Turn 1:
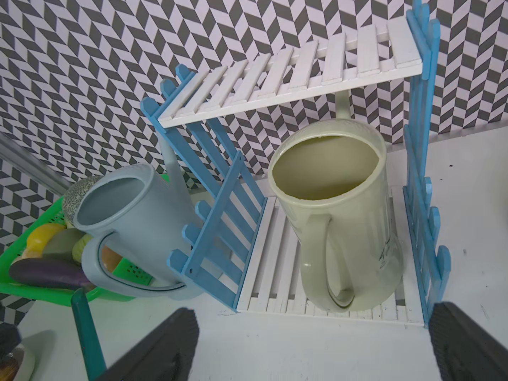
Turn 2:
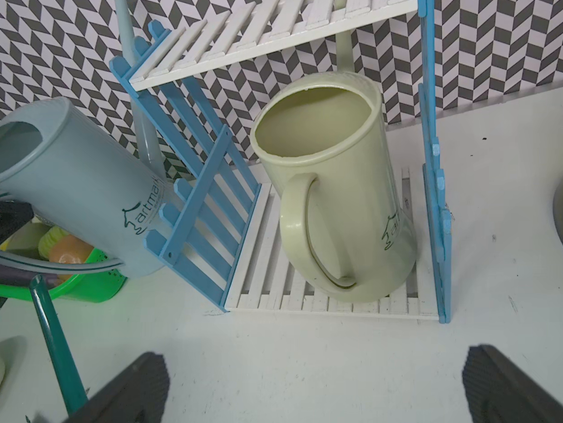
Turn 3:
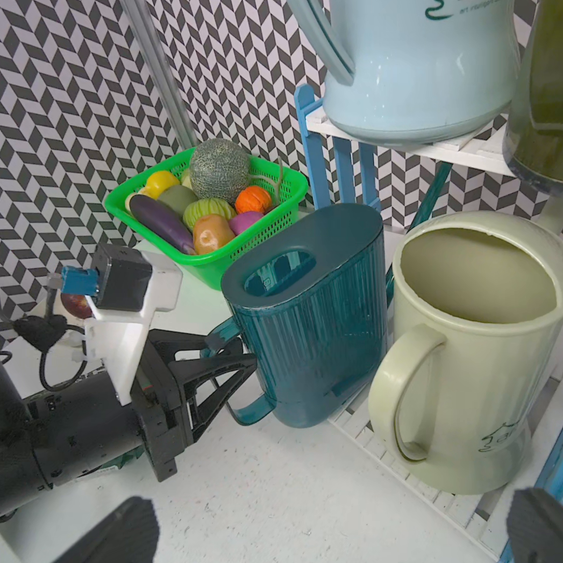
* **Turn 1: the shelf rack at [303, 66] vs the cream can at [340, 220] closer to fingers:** the cream can
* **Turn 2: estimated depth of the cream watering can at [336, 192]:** 24 centimeters
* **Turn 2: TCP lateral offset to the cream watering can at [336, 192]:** right by 4 centimeters
